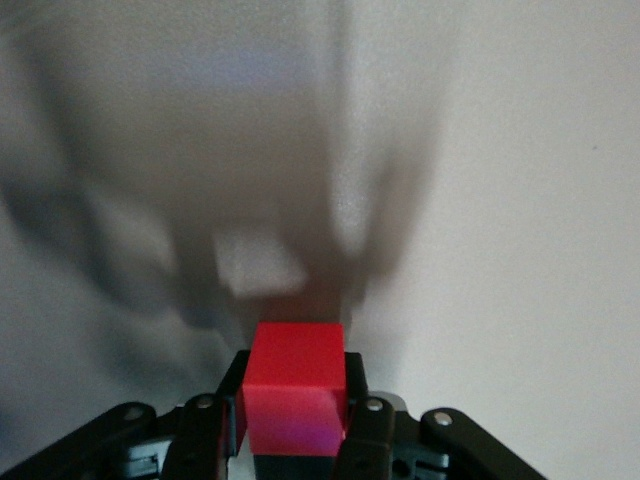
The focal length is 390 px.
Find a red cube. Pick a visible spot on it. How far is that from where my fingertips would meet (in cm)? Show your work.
Where the fingertips would meet: at (298, 390), depth ≈ 16.4 cm
Red cube: at (294, 385), depth ≈ 13.0 cm
Forward = object depth − fingertip depth = 13.0 − 16.4 = -3.4 cm
Right of the fingertips ≈ 0.1 cm
Down from the fingertips ≈ -1.5 cm
Straight-line distance = √(forward² + right² + down²) = √((-3.4)² + 0.1² + (-1.5)²) = 3.7 cm
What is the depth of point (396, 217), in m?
0.141
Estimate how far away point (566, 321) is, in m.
0.178
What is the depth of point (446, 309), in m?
0.168
